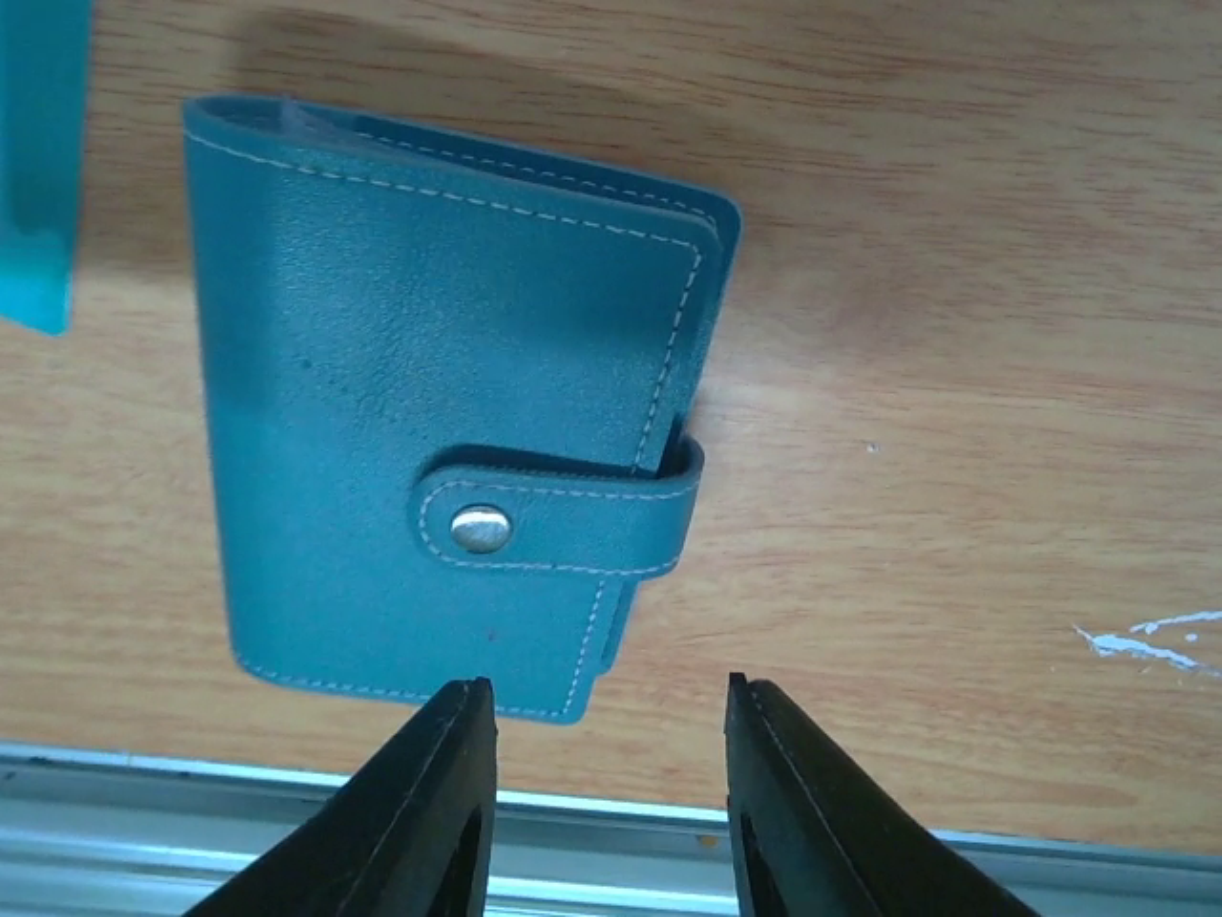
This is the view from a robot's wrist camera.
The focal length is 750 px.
Would it be wrong to say the white scuff is in the left half of the picture?
Options: yes | no
yes
If you cut the photo in half but wanted to keep the white scuff, which half would you keep, right or left?
Options: left | right
right
